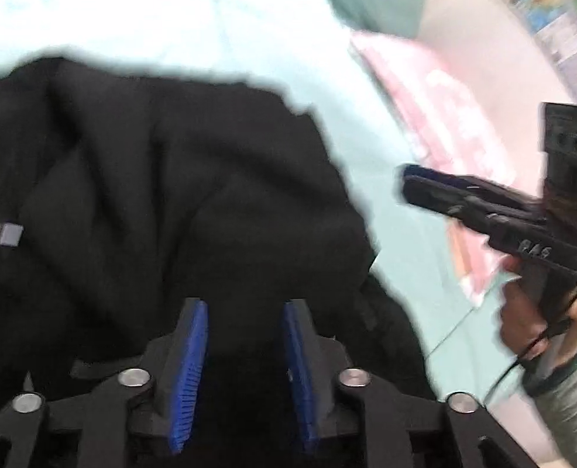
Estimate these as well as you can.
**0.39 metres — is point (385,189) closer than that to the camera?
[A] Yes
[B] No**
B

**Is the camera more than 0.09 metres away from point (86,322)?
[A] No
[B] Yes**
B

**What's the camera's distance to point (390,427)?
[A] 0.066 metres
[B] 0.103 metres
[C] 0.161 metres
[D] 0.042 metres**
A

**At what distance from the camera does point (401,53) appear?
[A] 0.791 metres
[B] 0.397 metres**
A

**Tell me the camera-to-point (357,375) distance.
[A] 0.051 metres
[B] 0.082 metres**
B

